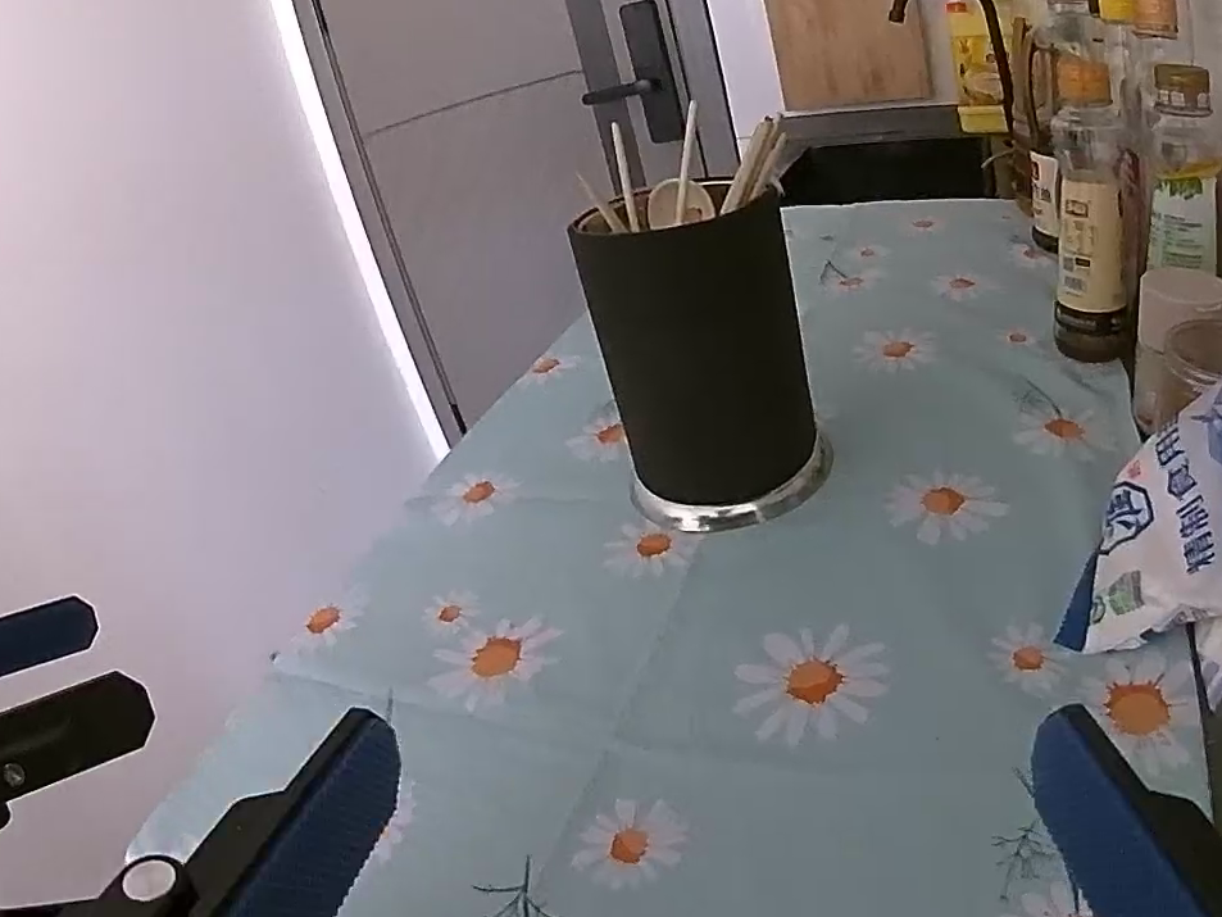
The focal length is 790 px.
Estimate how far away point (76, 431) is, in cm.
107.6
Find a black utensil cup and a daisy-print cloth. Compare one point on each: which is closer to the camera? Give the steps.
Black utensil cup: at (694, 311), depth ≈ 35.9 cm
Daisy-print cloth: at (716, 890), depth ≈ 25.2 cm
Comparison: 25.2 < 35.9
Closer to the camera: daisy-print cloth
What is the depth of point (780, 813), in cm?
27.4
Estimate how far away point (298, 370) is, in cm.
158.4
